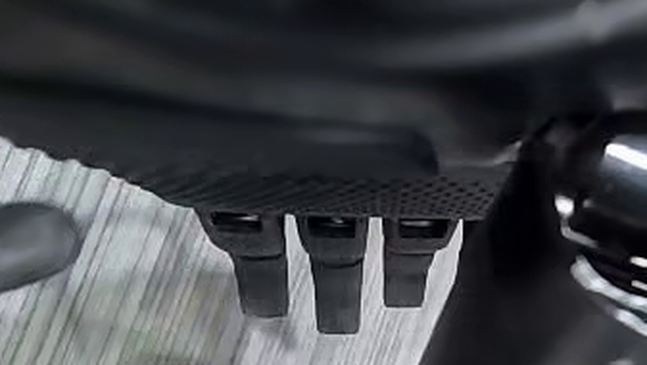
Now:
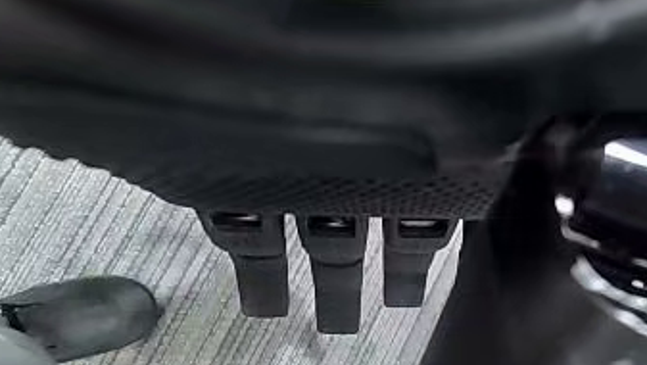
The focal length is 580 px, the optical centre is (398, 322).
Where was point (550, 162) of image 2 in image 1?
on the gripper
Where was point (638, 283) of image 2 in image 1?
on the gripper
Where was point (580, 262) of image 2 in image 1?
on the gripper
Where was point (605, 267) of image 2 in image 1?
on the gripper
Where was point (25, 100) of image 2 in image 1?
on the gripper
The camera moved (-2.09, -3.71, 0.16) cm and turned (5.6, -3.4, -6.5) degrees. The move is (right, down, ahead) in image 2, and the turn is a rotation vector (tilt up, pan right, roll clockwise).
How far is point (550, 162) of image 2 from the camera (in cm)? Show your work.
Same point in image 1: it moves with the camera, so can't triangulate
Depth by eye ~ 6.3 cm
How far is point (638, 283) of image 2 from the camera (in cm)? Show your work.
Same point in image 1: it moves with the camera, so can't triangulate
Depth by eye ~ 6.3 cm
